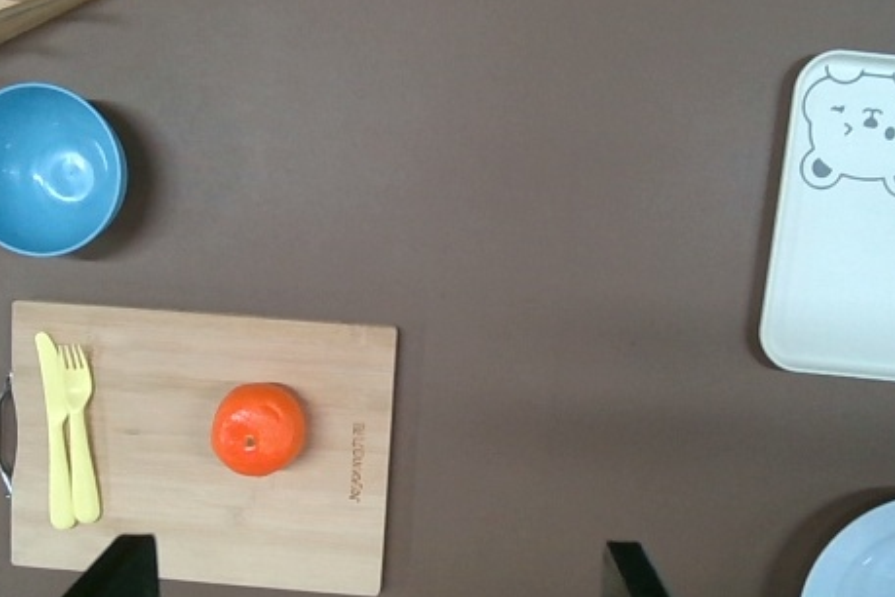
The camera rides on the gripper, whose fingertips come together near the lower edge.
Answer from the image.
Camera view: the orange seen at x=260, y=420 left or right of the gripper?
Left, no doubt.
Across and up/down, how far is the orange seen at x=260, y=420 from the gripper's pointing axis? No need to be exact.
You'd move 12 cm to the left and 7 cm down.
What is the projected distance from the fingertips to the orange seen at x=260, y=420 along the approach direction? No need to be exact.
Approximately 42 cm.
